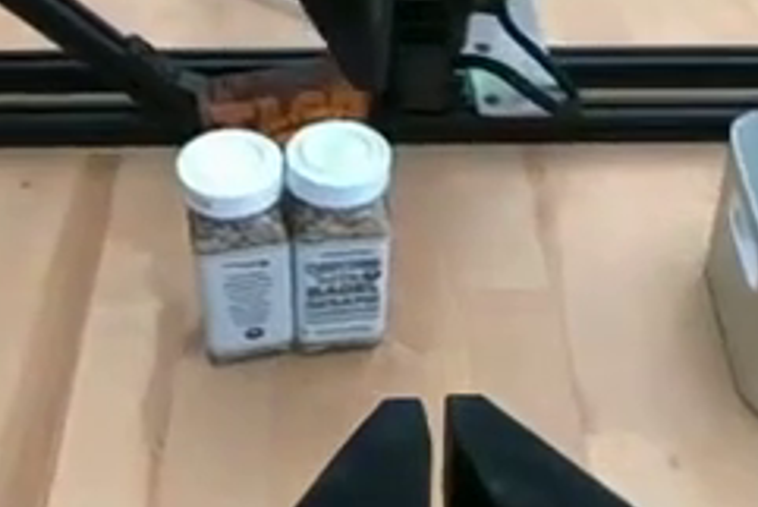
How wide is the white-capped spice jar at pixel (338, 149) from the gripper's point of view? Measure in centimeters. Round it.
4 cm
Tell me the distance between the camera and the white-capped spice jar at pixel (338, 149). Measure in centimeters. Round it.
43 cm
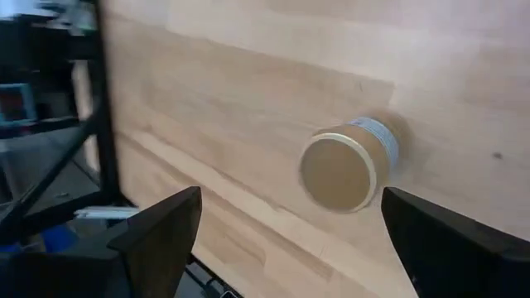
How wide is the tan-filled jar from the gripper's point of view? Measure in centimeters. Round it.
6 cm
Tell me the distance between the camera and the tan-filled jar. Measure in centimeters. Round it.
17 cm
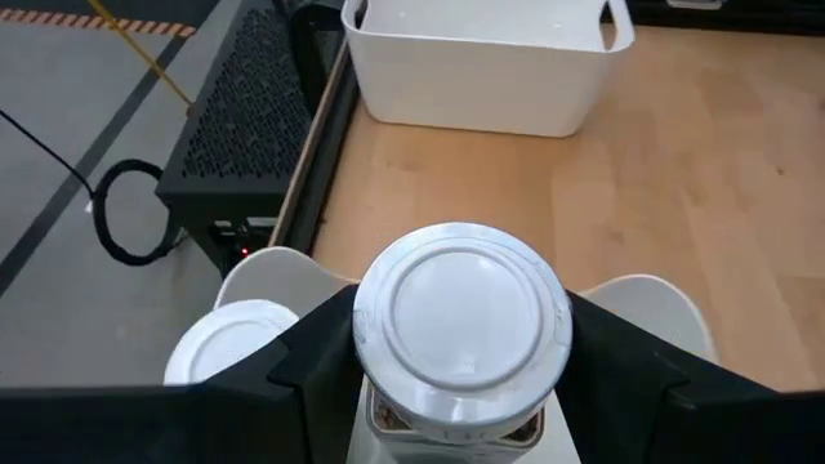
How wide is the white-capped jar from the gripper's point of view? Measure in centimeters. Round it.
4 cm
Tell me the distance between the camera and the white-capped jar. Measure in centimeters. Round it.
8 cm
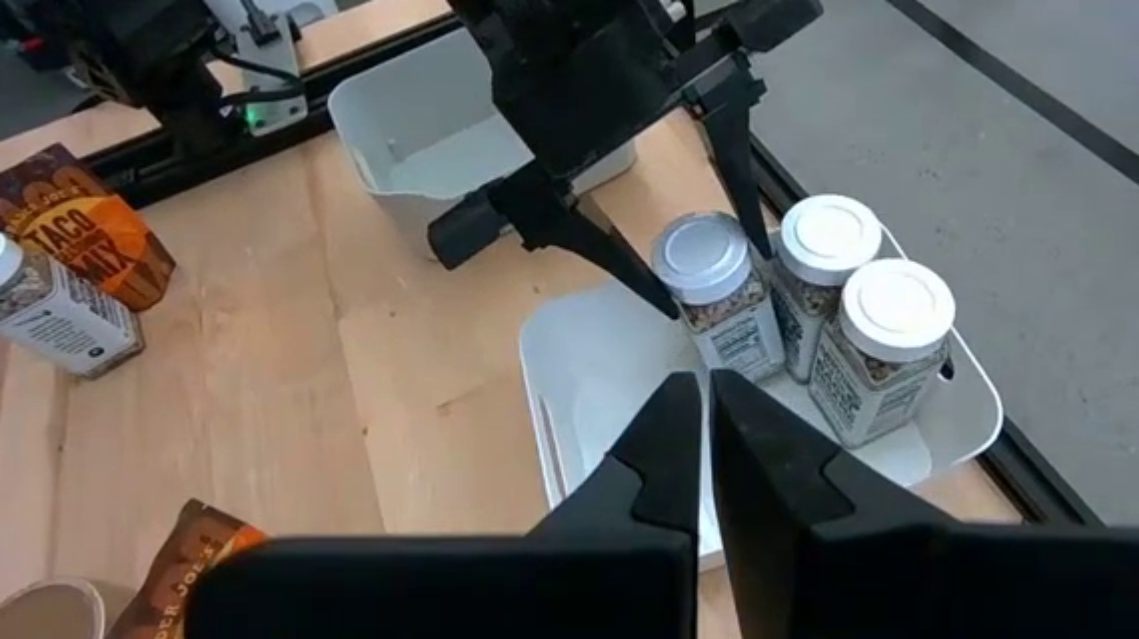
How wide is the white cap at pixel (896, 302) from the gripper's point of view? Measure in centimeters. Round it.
5 cm
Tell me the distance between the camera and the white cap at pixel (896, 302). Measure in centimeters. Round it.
27 cm
